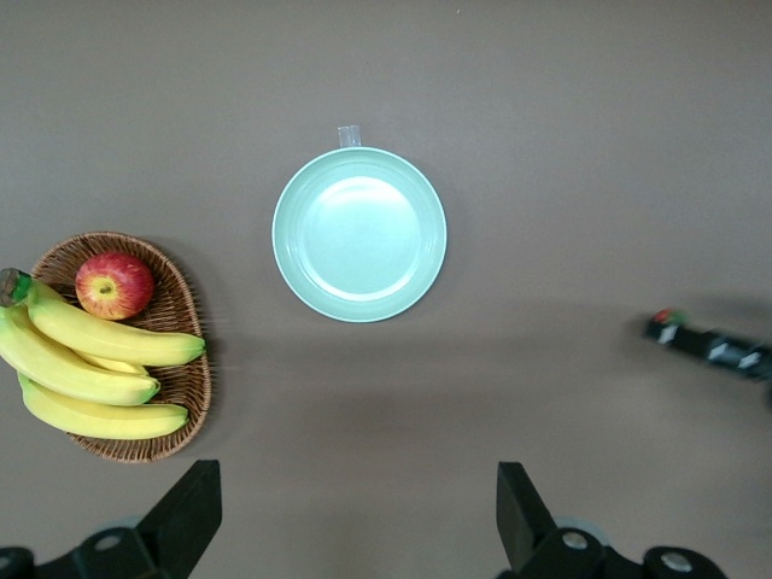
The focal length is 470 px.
Report the mint-green plate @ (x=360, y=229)'s offset above or below the gripper's aim line in the gripper frame.
Go 104 mm up.
How far ahead of your fingertips is the mint-green plate, counting only the way the gripper faces?
About 393 mm, forward only.
Is the mint-green plate on the gripper's right or left side?
Left, no doubt.
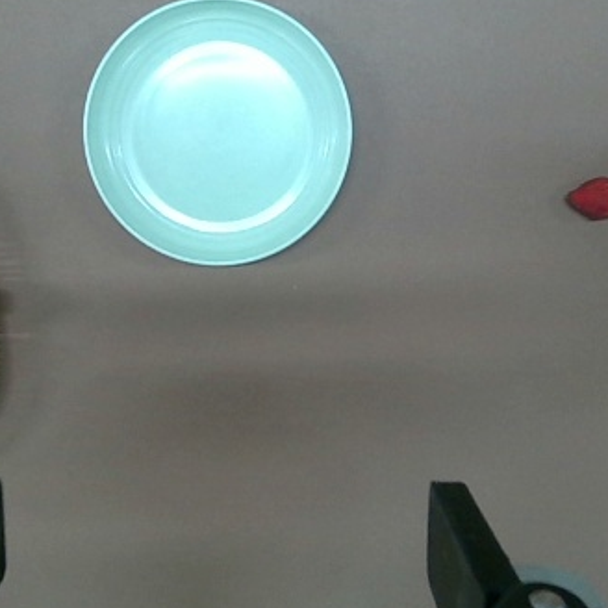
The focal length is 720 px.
Report the mint-green plate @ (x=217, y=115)'s offset above or below the gripper's aim line in the gripper frame.
Go 111 mm up.
How far ahead of your fingertips is the strawberry, counting only the way the gripper faces?
About 365 mm, forward only.
Is the strawberry on the gripper's right or left side?
Right, no doubt.
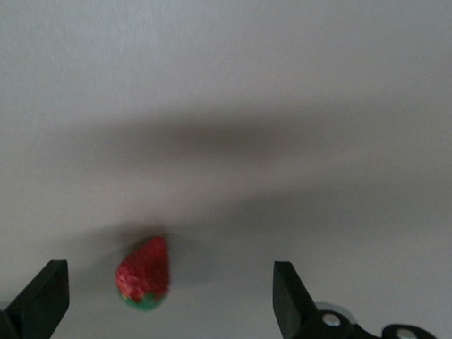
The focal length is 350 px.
Report the strawberry's offset above or below the gripper's aim line in the gripper frame.
Go 11 mm down.
How far ahead of your fingertips is the strawberry, counting only the way the gripper faces?
About 14 mm, forward only.
Is the strawberry on the gripper's right or left side?
Left, no doubt.
